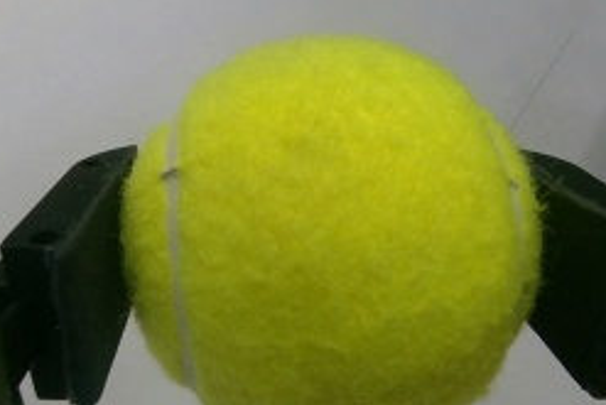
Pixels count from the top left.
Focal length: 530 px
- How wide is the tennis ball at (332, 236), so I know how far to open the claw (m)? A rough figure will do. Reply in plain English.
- The span of the tennis ball at (332, 236) from edge to edge is 0.05 m.
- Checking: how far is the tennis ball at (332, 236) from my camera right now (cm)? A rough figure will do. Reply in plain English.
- The depth of the tennis ball at (332, 236) is 5 cm.
